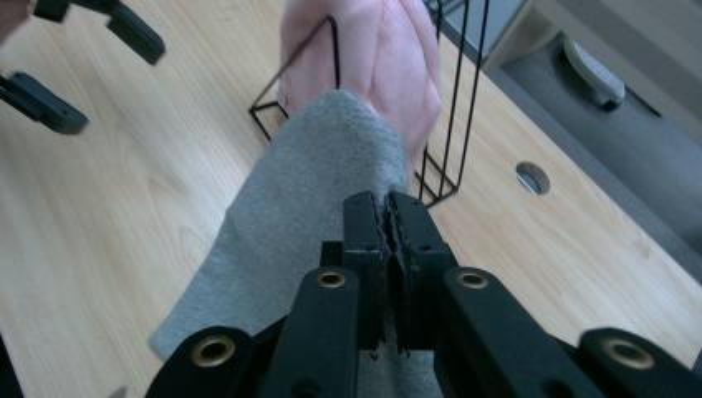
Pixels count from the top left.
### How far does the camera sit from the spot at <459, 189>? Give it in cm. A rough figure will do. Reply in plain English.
That's 41 cm.

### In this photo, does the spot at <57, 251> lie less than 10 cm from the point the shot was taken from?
No.

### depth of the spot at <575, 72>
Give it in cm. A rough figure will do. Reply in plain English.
Close to 175 cm.

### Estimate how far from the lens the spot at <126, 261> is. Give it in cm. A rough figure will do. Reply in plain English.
Approximately 29 cm.

